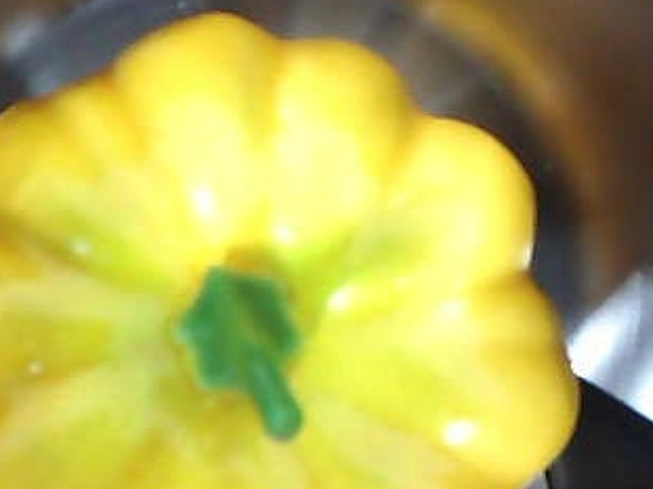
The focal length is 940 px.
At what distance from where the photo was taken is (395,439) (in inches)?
3.73

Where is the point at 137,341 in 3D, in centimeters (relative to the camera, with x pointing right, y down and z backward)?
(-1.9, 1.0, -9.4)

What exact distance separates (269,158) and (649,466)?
48 millimetres

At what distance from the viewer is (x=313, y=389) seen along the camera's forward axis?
9.5 centimetres

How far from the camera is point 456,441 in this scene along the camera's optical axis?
0.095m

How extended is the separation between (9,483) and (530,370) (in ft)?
0.168

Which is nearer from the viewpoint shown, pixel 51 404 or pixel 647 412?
pixel 51 404

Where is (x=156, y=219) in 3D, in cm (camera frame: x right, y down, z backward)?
(-1.7, -0.2, -9.4)

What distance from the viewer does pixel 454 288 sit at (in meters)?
0.098

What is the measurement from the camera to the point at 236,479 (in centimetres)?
9.1

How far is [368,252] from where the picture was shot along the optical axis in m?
0.097

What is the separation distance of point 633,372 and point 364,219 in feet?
0.256

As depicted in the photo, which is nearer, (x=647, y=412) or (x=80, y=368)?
(x=80, y=368)

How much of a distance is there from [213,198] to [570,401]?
0.137 feet

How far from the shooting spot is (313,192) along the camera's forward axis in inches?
3.76

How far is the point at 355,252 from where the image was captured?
0.097 meters

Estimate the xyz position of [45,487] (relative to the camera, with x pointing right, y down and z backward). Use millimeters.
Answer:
(-26, 23, -89)

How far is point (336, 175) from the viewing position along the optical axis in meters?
0.096

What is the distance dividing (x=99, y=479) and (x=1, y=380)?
1.4 centimetres
